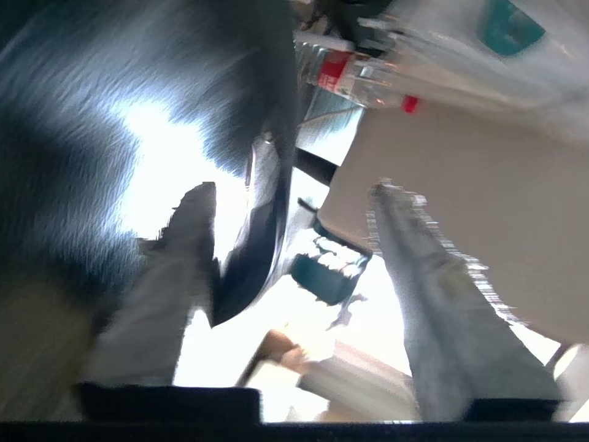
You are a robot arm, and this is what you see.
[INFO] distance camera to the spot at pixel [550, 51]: 19.5 in.
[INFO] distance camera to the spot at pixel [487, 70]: 20.3 in.
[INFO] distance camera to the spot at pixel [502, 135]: 26.2 in.
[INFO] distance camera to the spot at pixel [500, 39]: 19.2 in.
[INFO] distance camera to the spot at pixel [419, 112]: 27.5 in.
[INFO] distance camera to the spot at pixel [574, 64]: 19.6 in.
